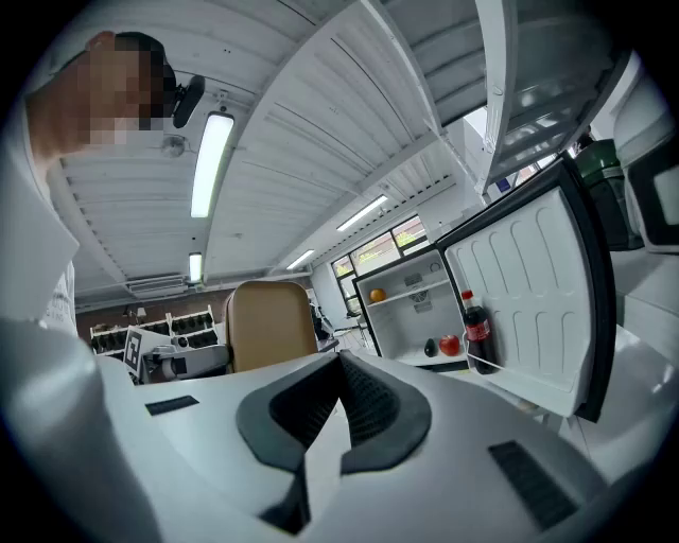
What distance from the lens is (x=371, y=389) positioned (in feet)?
0.233

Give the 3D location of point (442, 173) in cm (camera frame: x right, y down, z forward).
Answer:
(225.7, -216.0, 286.2)

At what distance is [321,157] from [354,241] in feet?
9.193

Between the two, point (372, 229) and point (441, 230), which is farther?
point (372, 229)

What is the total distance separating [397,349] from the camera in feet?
2.462

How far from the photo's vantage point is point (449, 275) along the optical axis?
432mm

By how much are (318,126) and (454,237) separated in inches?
71.59

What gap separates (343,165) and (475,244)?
2268mm

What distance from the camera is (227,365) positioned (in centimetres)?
15.0

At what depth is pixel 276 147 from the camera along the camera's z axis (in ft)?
4.696

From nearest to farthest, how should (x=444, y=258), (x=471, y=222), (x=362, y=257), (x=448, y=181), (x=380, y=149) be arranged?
(x=471, y=222)
(x=444, y=258)
(x=380, y=149)
(x=448, y=181)
(x=362, y=257)

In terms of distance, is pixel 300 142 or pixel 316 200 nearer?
pixel 300 142

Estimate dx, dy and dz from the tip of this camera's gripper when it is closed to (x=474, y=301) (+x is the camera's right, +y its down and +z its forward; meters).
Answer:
(0.375, 0.031, 0.255)

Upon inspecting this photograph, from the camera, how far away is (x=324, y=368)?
8.8 centimetres

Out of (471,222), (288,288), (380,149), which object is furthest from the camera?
(380,149)

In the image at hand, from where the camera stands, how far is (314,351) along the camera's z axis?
0.189 metres

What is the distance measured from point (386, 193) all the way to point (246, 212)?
2.702 meters

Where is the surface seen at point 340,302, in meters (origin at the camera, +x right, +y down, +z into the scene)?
(-0.012, 0.897, 4.500)

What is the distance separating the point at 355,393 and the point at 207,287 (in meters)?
4.770

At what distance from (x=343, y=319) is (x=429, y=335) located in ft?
12.869

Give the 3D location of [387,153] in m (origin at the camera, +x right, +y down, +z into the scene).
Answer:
(0.701, -1.752, 2.016)

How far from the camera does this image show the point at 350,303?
172.73 inches

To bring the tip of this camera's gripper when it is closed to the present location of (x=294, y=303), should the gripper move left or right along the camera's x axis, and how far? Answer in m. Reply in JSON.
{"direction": "left", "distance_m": 0.052}

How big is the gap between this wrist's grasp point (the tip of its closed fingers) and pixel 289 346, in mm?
94

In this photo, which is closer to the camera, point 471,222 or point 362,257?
point 471,222

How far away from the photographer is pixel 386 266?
62.0 centimetres

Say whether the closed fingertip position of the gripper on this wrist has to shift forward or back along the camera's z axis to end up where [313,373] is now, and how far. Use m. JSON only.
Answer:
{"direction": "back", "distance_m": 0.029}
